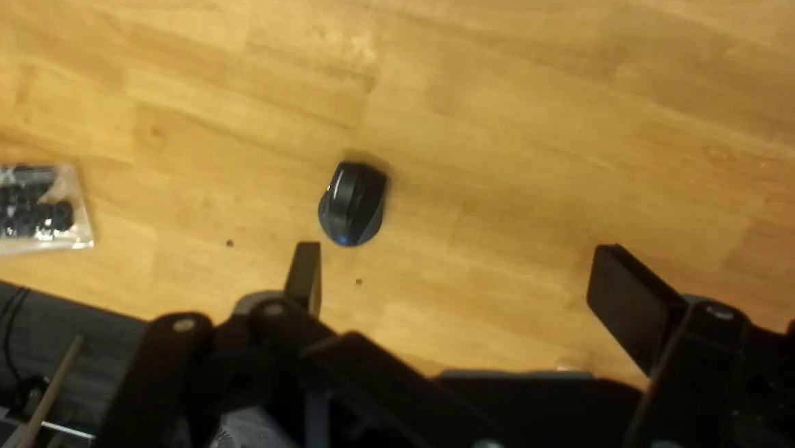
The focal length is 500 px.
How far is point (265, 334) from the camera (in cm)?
10.8
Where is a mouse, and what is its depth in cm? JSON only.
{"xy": [351, 203], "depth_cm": 51.2}
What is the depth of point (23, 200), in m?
0.57
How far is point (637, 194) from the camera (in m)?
0.52
